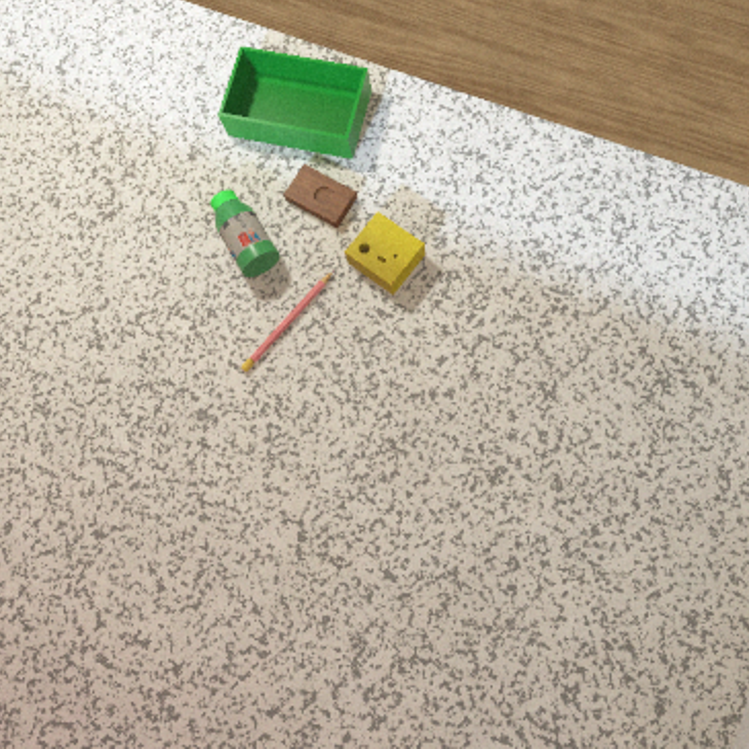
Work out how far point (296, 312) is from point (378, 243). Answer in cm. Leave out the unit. 11.6
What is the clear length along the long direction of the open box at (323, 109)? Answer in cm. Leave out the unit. 14.3
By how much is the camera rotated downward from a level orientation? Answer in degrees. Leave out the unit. 75
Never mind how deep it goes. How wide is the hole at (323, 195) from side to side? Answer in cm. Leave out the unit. 2.2
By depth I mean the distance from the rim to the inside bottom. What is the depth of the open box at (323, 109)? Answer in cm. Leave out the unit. 4.2
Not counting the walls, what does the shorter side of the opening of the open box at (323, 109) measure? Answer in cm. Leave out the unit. 8.2
